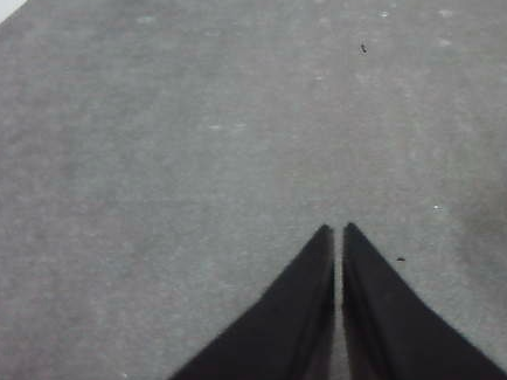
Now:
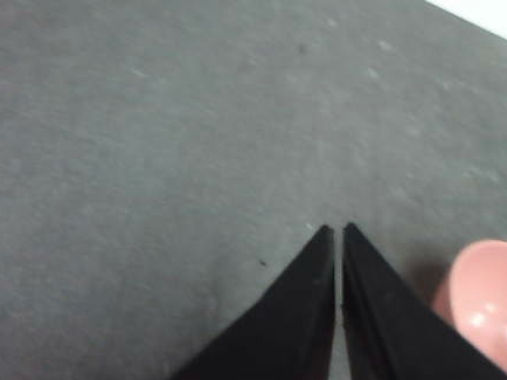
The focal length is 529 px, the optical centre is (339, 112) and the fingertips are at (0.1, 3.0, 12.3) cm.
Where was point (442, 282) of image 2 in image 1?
out of view
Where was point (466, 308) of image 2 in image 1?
out of view
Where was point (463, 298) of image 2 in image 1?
out of view
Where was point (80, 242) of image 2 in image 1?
[209, 297]
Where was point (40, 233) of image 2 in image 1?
[169, 301]
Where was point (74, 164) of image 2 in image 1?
[182, 227]
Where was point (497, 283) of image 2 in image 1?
out of view
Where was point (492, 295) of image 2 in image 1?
out of view
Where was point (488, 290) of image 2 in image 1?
out of view
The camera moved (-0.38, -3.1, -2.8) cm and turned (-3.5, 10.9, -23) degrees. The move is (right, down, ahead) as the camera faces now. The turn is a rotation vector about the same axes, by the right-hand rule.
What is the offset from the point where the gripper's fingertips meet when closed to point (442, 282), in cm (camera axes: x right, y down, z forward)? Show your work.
In image 1: out of view, so can't triangulate
Depth: about 29.2 cm
Right of the camera = (x - centre x) * depth / focal length = (442 - 339) * 29.2 / 529 = 5.7 cm
Down from the camera = (y - centre y) * depth / focal length = (282 - 112) * 29.2 / 529 = 9.4 cm
From the fingertips = (right, down, depth) - fingertips = (5.7, 9.4, 29.2) - (0.1, 3.0, 12.3) = (5.6, 6.4, 16.9) cm
Would the fingertips close on that exact spot? no
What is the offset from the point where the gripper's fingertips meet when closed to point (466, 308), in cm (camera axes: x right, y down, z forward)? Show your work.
In image 1: out of view, so can't triangulate
Depth: about 31.9 cm
Right of the camera = (x - centre x) * depth / focal length = (466 - 339) * 31.9 / 529 = 7.7 cm
Down from the camera = (y - centre y) * depth / focal length = (308 - 112) * 31.9 / 529 = 11.8 cm
From the fingertips = (right, down, depth) - fingertips = (7.7, 11.8, 31.9) - (0.1, 3.0, 12.3) = (7.6, 8.8, 19.6) cm
Would the fingertips close on that exact spot? no
